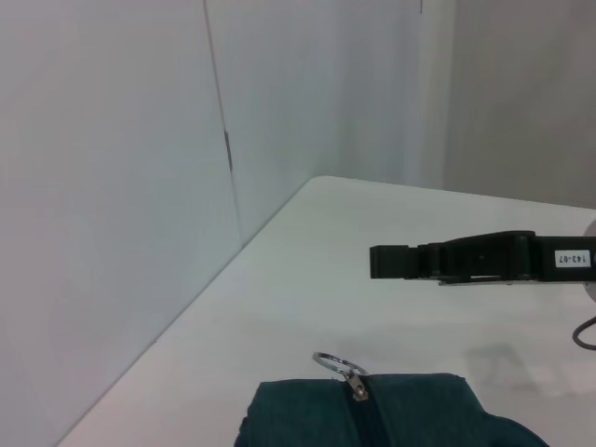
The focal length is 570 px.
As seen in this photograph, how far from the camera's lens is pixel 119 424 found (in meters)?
0.47

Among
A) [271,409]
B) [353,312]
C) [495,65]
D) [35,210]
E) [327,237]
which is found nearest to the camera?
[271,409]

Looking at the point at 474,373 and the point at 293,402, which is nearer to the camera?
the point at 293,402

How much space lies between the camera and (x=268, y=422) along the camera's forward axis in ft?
0.83

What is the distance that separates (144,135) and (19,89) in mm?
125

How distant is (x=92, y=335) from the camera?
1.520 ft

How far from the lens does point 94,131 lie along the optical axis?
0.43 meters

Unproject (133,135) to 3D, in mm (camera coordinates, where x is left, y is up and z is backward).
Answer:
(129, 74, -465)

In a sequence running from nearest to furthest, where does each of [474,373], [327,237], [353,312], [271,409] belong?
[271,409] < [474,373] < [353,312] < [327,237]

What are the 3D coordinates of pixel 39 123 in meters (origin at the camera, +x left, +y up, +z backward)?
(0.168, 0.068, -0.381)

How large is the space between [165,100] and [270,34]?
0.650ft

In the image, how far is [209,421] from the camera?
46.3 cm

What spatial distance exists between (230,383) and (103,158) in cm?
21.7

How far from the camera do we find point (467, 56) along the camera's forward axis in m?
1.51

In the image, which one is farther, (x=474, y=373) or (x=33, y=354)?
(x=474, y=373)

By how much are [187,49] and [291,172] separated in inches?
10.69

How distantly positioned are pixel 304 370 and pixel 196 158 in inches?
8.81

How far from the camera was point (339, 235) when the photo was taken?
0.68 m

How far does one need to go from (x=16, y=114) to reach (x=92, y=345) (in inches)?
7.79

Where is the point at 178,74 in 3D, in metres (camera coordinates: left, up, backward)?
(0.100, 0.134, -0.502)

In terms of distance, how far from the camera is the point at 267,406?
263 mm

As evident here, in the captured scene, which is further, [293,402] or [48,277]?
[48,277]

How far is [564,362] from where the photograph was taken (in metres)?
0.49
